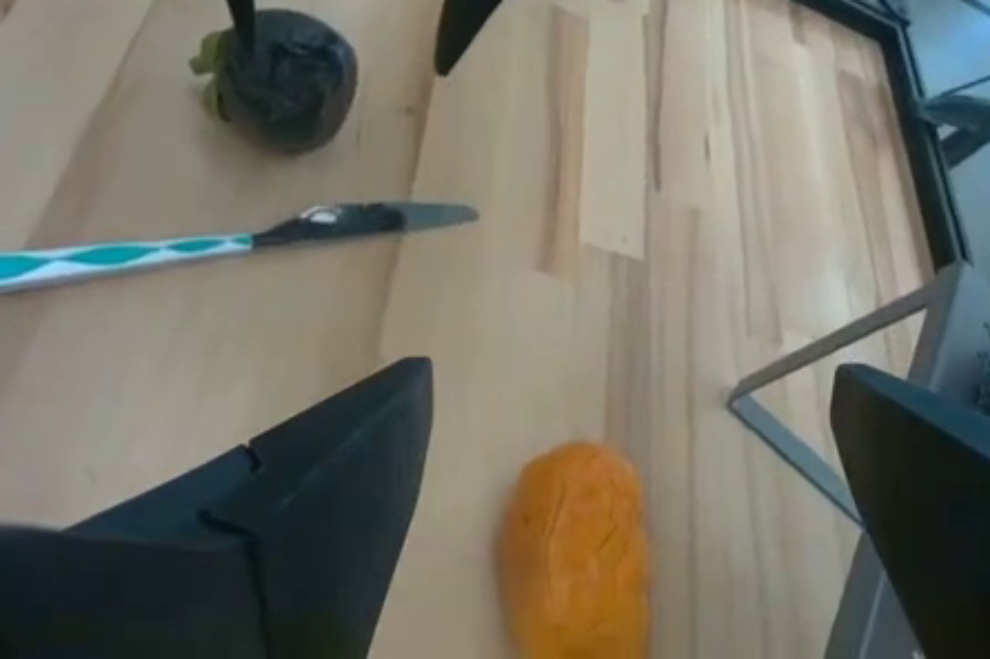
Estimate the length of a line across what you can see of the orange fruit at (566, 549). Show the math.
True size ~ 5.9 cm
Edges: (496, 549), (647, 549)
Size in the image = 647 - 496 = 151 px
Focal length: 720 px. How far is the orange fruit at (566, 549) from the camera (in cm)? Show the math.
Distance from the camera = focal length * true size / size in the image = 720 * 5.9 / 151 = 28.1 cm
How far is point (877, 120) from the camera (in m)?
0.595
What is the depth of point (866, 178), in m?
0.548
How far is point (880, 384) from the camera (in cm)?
9.4
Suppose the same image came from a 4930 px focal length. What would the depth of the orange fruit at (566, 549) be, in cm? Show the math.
Distance from the camera = focal length * true size / size in the image = 4930 * 5.9 / 151 = 192.6 cm
